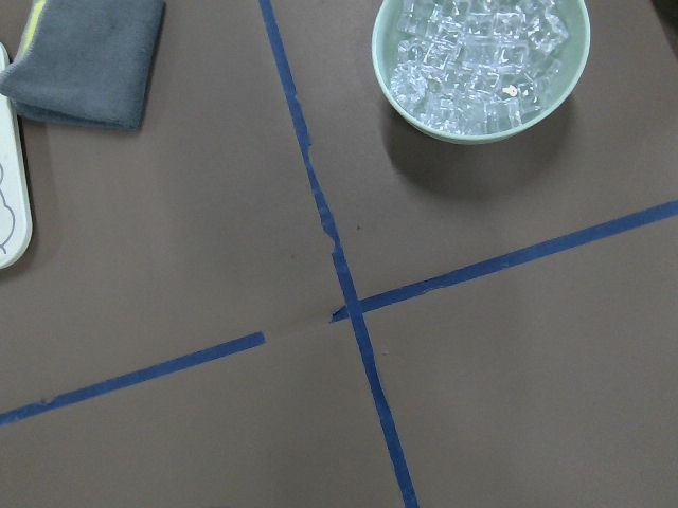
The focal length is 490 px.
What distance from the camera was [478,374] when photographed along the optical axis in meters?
0.342

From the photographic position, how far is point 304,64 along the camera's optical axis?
1.288 ft

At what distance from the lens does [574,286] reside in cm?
33.8

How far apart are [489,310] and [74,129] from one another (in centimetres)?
37.5

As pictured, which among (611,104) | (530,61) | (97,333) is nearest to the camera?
(530,61)

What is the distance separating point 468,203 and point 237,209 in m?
0.178

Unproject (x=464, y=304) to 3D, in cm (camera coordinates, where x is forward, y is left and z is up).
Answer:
(34.9, -8.9, -3.7)

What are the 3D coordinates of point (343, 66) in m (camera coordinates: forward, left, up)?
(0.387, -0.003, 0.147)

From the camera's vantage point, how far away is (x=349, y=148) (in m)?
0.378

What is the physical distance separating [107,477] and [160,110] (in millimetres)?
299

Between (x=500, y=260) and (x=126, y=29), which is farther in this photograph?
(x=126, y=29)

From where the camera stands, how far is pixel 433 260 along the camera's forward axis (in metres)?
0.357

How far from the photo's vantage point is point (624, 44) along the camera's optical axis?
35.1cm

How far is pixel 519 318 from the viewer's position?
1.121ft

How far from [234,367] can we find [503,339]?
0.653 ft

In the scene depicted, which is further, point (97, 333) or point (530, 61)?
point (97, 333)

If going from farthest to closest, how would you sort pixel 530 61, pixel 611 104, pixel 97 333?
1. pixel 97 333
2. pixel 611 104
3. pixel 530 61

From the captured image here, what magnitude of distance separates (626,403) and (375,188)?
0.225m

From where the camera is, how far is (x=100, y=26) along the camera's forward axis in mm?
415

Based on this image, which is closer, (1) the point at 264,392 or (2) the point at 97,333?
(1) the point at 264,392

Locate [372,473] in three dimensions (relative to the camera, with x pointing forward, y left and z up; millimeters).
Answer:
(347, -23, -157)

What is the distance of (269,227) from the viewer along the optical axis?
15.03 inches

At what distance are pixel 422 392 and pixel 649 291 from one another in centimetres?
16.8
